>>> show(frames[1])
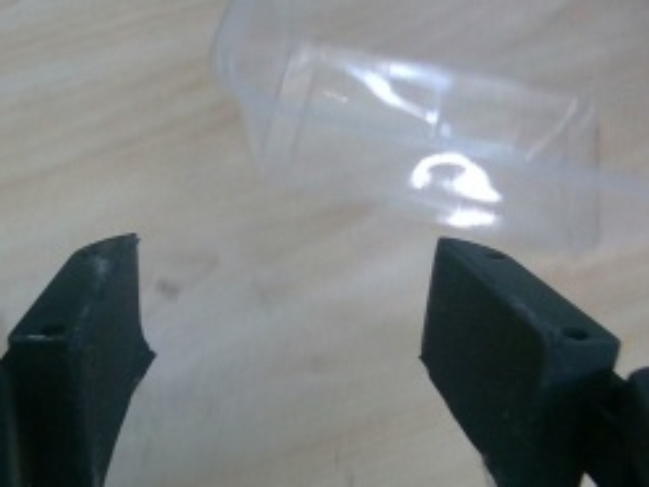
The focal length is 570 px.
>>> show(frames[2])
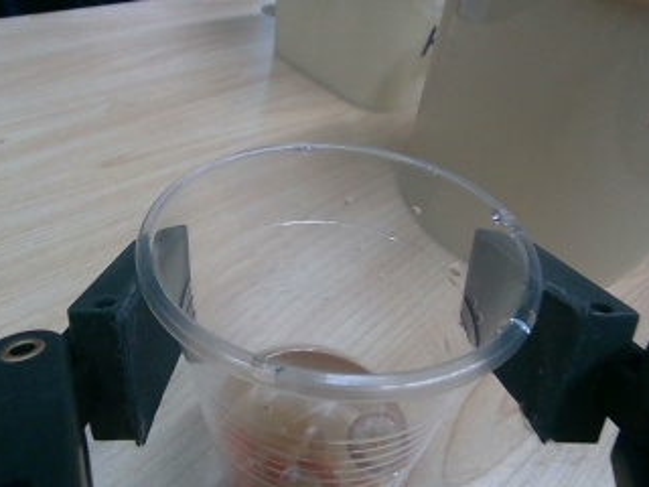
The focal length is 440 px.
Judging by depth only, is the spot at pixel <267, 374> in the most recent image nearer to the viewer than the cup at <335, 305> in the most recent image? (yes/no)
yes
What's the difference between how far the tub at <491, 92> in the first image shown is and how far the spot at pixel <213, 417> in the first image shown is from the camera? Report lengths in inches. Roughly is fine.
About 3 in further away.
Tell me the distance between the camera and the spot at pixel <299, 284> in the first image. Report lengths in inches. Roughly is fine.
I'd estimate 8 in.
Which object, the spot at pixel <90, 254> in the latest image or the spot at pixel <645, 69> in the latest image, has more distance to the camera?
My answer is the spot at pixel <90, 254> in the latest image.
